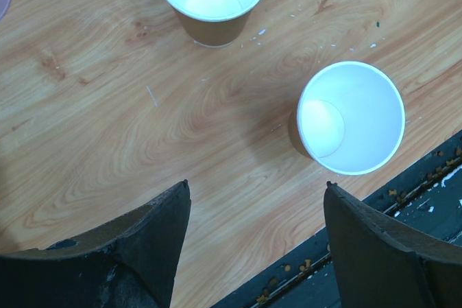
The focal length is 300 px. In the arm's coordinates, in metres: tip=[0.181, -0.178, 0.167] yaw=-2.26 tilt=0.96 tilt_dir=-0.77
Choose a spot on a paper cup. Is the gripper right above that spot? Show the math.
Paper cup: at (212, 8)
Going straight down, the gripper lands at: (238, 179)
Error right in the picture ≈ -0.031 m
Error up in the picture ≈ 0.175 m
Picture right, in the arm's axes = (cos(yaw), sin(yaw)) = (cos(-2.26), sin(-2.26)) = (-0.636, -0.772)
Picture up, in the arm's axes = (-sin(yaw), cos(yaw)) = (0.772, -0.636)
Move = error right × picture right + error up × picture up = -0.031 × (-0.636, -0.772) + 0.175 × (0.772, -0.636) = (0.155, -0.087) m
New position = tip + move = (0.181, -0.178) + (0.155, -0.087) = (0.336, -0.265) m
Distance to move = √(0.155² + (-0.087)²) = 0.178 m
Lined up (within 0.02 m)? 0.178 ≥ 0.02, so no
